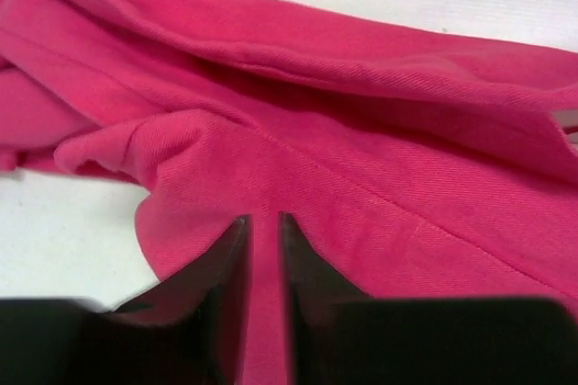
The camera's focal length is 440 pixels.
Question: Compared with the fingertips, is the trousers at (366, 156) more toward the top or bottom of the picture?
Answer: Top.

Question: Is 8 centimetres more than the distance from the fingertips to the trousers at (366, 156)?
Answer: No.

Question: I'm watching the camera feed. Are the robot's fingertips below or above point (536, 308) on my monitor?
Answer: Above.

